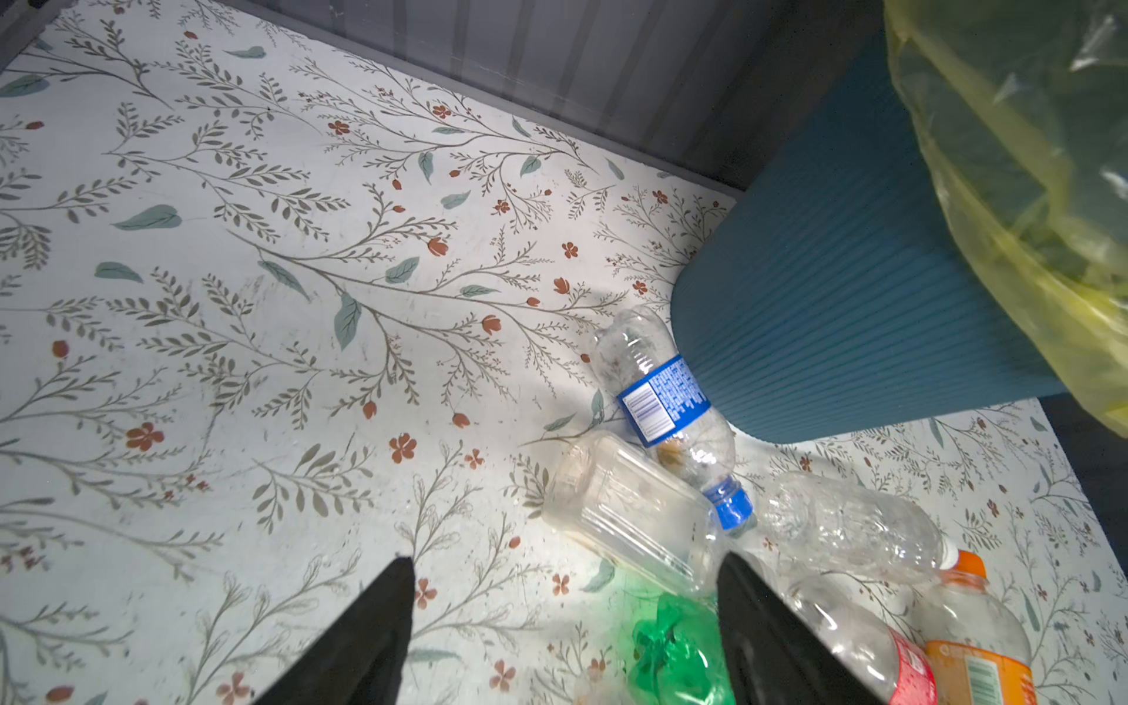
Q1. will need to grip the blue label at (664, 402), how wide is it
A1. 5.2 centimetres.

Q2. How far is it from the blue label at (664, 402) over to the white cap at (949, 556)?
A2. 27.9 centimetres.

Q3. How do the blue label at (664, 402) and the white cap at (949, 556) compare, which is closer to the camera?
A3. The blue label.

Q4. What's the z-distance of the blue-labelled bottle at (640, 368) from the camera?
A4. 28.1 centimetres.

